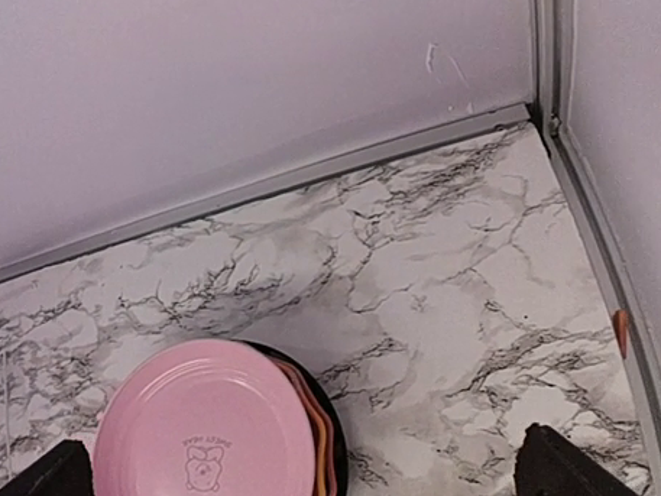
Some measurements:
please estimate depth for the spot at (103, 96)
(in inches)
15.9

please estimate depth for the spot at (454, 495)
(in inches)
13.1

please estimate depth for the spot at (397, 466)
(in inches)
14.0

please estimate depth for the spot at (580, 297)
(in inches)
14.4

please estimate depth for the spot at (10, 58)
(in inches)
13.6

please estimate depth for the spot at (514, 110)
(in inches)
18.6

